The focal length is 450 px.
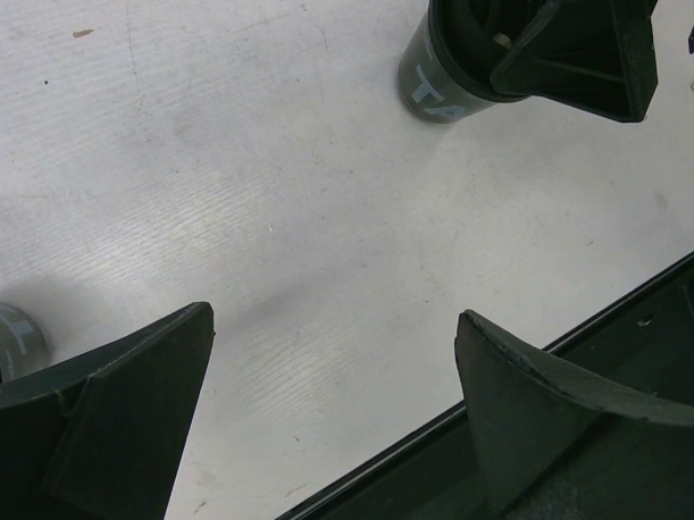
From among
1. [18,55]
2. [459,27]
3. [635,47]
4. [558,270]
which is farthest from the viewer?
[558,270]

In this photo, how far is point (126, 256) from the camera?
0.287 meters

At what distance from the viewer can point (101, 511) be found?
0.277 feet

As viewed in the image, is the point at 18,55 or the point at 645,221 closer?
the point at 18,55

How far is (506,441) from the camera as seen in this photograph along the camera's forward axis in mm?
100

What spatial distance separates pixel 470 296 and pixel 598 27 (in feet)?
0.681

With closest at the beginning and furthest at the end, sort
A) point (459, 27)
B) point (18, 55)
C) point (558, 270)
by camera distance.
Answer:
point (459, 27)
point (18, 55)
point (558, 270)

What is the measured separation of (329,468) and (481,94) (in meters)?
0.266

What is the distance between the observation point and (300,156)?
0.318 m

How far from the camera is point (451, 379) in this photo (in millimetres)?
342

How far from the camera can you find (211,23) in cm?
30.5

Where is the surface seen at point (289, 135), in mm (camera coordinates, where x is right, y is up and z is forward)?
(-41, 88, 316)

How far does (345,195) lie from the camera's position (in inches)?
12.80

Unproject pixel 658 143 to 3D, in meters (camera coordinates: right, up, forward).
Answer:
(0.282, 0.105, 0.400)

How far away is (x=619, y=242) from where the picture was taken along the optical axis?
38.6 centimetres

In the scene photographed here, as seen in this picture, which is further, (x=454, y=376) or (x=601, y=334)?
(x=601, y=334)

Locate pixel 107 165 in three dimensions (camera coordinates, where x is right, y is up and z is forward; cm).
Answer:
(-15.4, 6.1, 28.6)

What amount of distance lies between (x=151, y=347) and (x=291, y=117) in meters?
0.245

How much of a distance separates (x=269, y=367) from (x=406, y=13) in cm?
28.3

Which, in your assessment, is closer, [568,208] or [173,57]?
[173,57]

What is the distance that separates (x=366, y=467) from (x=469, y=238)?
18.9cm

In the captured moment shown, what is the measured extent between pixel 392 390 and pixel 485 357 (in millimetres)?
226

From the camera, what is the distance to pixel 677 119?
40.6cm
